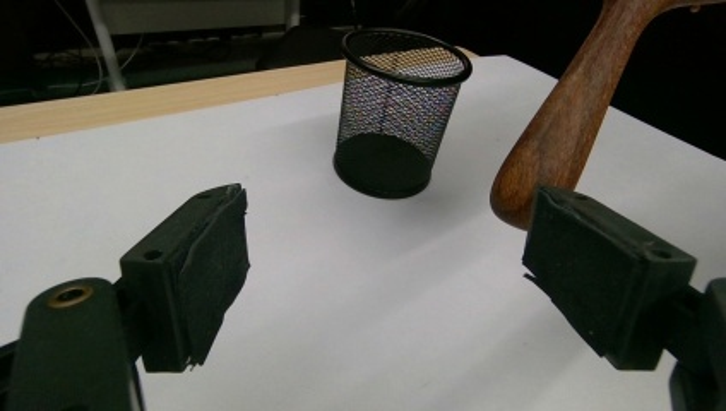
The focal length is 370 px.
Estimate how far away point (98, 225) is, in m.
0.232
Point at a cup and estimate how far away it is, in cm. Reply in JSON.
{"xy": [406, 81], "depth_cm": 22.2}
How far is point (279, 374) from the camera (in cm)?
18.2
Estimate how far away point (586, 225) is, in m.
0.079
